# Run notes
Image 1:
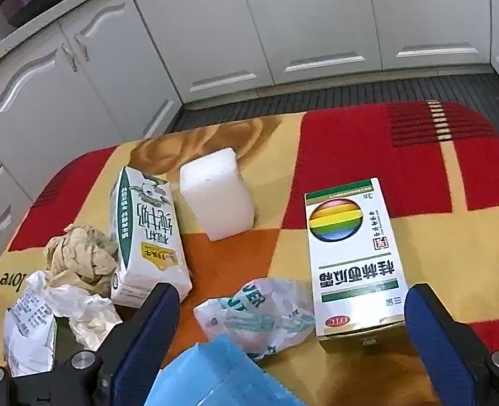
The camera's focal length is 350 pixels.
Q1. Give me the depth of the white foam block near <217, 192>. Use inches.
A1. approximately 9 in

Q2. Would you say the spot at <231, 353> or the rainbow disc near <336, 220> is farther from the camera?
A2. the rainbow disc near <336, 220>

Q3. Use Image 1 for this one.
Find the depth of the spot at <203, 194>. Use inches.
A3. approximately 9 in

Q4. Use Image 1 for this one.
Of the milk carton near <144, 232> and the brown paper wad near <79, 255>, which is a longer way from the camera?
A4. the milk carton

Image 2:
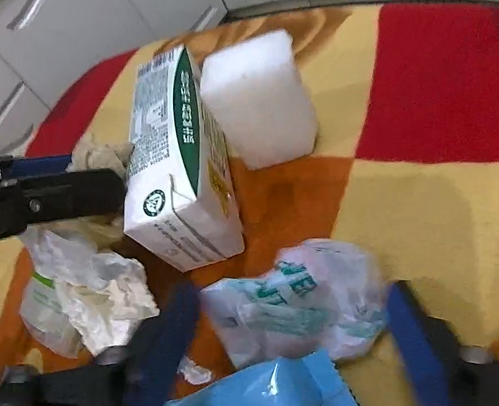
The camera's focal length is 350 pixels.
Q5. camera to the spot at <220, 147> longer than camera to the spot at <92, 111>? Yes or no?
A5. no

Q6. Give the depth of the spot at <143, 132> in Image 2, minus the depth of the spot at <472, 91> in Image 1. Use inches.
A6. -36 in

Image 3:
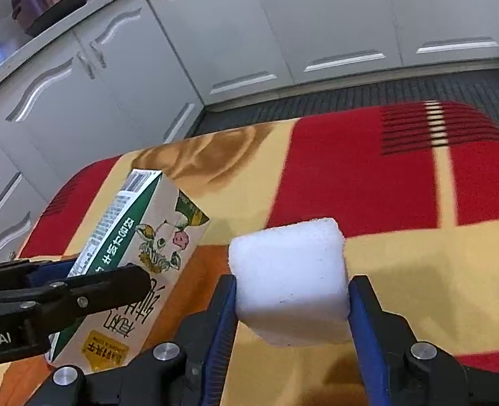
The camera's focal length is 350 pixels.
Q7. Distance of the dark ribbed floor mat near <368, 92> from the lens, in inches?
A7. approximately 50 in

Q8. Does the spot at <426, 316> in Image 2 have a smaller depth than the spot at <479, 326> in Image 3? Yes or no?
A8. yes

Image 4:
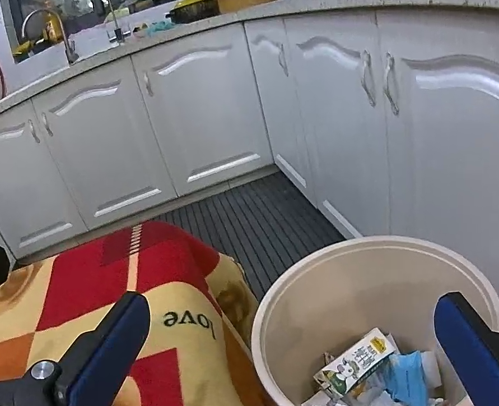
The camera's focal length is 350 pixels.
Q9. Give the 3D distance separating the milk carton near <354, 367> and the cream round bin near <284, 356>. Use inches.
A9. approximately 4 in

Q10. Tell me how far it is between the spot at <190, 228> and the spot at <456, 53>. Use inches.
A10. approximately 48 in

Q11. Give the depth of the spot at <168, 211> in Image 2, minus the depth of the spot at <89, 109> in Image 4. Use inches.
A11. -45 in

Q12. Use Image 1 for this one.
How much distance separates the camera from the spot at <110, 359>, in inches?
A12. approximately 3 in

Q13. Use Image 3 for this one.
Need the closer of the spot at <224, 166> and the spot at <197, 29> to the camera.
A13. the spot at <224, 166>

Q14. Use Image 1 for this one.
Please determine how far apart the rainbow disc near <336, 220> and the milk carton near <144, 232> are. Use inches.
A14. approximately 5 in

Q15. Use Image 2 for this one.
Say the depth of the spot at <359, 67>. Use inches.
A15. approximately 8 in

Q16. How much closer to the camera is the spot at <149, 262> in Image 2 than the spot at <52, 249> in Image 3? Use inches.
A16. 8 in

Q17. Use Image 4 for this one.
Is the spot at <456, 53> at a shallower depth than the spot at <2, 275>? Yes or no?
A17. no

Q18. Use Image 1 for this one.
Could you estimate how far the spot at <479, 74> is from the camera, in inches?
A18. approximately 44 in

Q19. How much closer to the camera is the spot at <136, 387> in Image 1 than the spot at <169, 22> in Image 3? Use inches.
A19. 49 in

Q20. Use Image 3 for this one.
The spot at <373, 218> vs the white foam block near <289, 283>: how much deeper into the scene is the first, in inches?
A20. approximately 4 in

